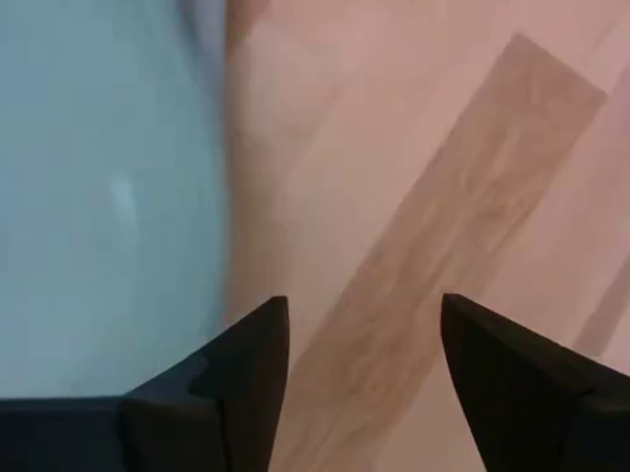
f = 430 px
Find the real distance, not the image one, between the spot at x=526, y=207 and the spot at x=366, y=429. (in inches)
Best guess: 4.3 inches.
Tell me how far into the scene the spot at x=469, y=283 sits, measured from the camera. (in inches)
6.6 inches, roughly.
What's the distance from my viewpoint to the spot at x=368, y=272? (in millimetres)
Roughly 166 millimetres from the viewpoint.
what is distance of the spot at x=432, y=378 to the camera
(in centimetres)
Close to 16.6 centimetres.
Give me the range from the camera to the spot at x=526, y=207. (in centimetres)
It's 16.9 centimetres away.
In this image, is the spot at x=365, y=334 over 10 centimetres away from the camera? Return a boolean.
True
